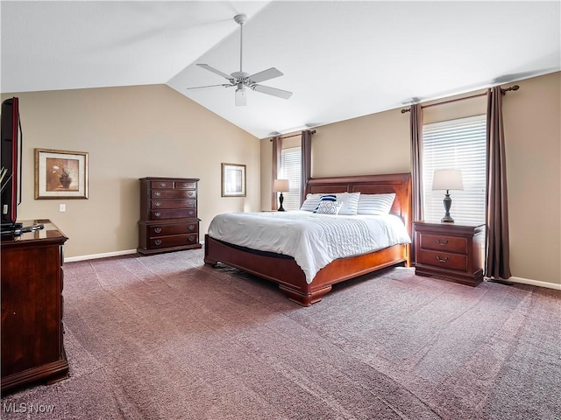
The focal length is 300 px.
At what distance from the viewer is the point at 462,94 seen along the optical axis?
4168 mm

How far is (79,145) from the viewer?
4895 millimetres

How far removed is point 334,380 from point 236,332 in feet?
2.98

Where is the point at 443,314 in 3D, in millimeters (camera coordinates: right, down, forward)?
(1507, 971, 2750)

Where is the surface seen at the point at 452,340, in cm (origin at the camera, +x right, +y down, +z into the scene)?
(131, 100, 226)

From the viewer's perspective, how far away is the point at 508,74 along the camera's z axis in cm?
362

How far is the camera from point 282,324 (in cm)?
255

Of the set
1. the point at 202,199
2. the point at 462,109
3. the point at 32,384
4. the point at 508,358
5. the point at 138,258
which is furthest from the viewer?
the point at 202,199

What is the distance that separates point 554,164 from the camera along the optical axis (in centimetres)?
345

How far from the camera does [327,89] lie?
4816mm

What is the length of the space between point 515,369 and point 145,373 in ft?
7.70

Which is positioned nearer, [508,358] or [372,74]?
[508,358]

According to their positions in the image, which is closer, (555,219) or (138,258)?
(555,219)

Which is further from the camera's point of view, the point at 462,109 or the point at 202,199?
the point at 202,199

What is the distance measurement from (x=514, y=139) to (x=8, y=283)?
16.6ft

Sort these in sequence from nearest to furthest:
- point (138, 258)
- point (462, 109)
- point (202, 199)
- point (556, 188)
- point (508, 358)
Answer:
point (508, 358), point (556, 188), point (462, 109), point (138, 258), point (202, 199)

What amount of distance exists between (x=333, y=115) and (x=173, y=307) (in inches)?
172

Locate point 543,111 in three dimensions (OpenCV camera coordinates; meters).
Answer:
(3.12, -1.17, 3.51)

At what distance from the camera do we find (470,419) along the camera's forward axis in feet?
4.85

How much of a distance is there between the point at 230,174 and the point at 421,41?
15.5 feet

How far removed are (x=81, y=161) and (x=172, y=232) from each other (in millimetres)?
1886

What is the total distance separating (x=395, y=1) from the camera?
2.94m

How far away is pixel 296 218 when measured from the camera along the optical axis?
3.89 metres
